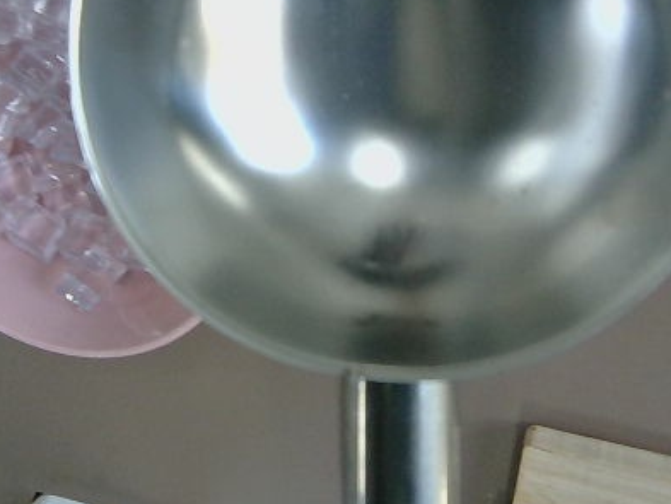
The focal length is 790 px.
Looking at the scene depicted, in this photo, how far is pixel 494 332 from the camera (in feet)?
0.358

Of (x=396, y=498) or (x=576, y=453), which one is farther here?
(x=576, y=453)

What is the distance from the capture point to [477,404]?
43.0 cm

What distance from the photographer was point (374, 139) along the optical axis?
0.122 m

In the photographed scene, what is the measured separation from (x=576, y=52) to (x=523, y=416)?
33.2 centimetres

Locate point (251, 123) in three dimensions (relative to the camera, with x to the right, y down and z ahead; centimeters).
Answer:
(-1.3, -2.0, 12.2)

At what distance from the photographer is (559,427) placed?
0.419 metres

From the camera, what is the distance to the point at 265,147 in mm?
121

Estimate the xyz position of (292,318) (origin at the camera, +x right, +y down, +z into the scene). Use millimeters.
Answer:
(-6, 9, 111)

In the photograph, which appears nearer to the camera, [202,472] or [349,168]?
[349,168]

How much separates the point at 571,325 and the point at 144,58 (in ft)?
0.241

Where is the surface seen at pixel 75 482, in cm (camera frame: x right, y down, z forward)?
(-19.0, 16.8, 59.0)

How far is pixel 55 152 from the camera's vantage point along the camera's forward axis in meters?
0.369

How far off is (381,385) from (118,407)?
46.0 cm

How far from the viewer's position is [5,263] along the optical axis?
37.6cm

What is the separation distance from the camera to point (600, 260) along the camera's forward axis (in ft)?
0.364

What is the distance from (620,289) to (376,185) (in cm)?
3.8

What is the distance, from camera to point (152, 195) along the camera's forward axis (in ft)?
0.378

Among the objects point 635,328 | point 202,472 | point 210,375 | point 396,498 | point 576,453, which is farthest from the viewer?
point 202,472

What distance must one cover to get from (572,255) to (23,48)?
0.291m

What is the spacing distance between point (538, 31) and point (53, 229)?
1.026ft

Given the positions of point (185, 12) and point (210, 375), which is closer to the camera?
point (185, 12)

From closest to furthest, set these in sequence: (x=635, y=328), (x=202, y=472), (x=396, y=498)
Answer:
(x=396, y=498) → (x=635, y=328) → (x=202, y=472)
